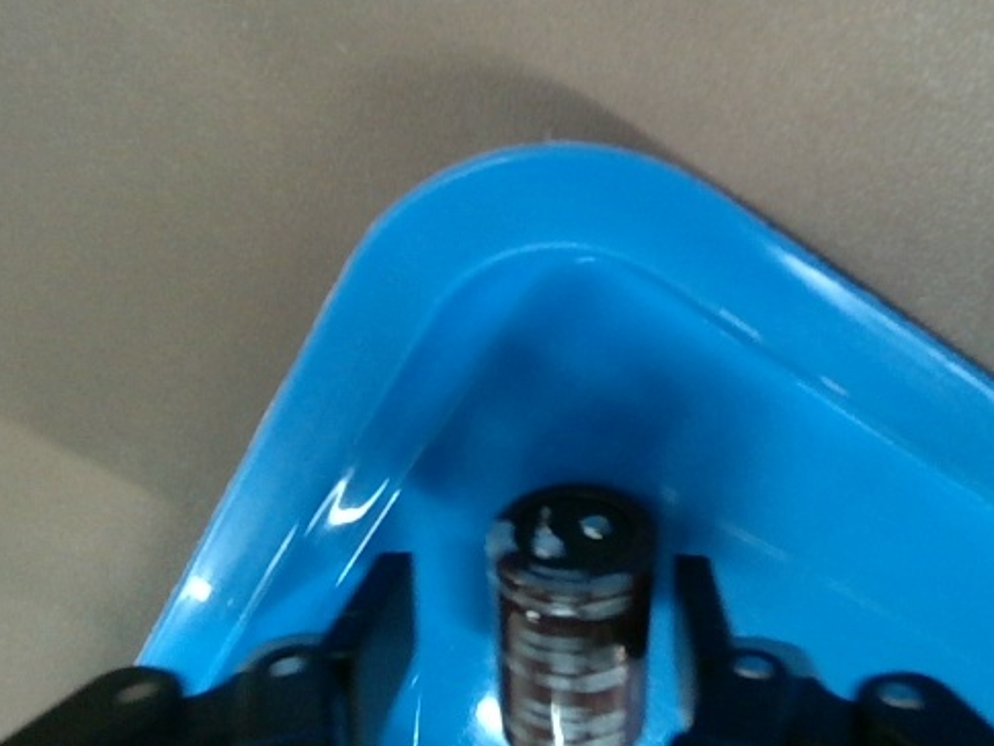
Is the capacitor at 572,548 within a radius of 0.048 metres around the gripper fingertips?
Yes
